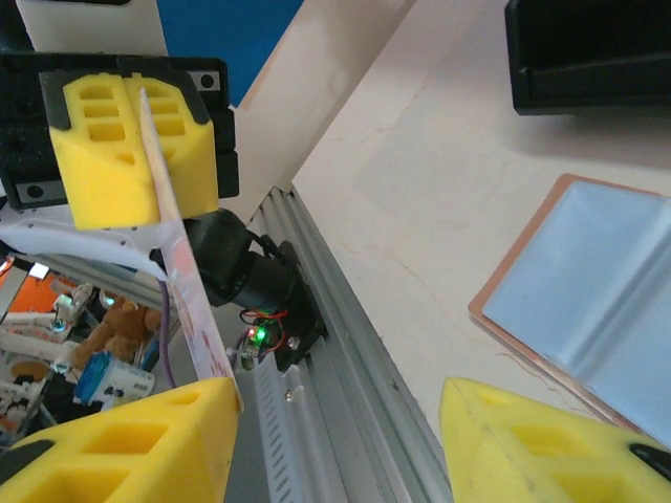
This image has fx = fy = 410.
Report the depth difference of pixel (156, 316) with respect to pixel (502, 478).
=> about 87.0 cm
In terms of distance to the camera, which is greater: pixel (134, 87) or pixel (298, 454)?
=> pixel (298, 454)
So how far away from us is pixel (67, 170) in this picture?
=> about 12.6 cm
What depth does the camera see pixel (360, 246) at?
=> about 41.9 cm
Compute the depth of pixel (401, 209) in camera coordinates.
=> about 39.0 cm
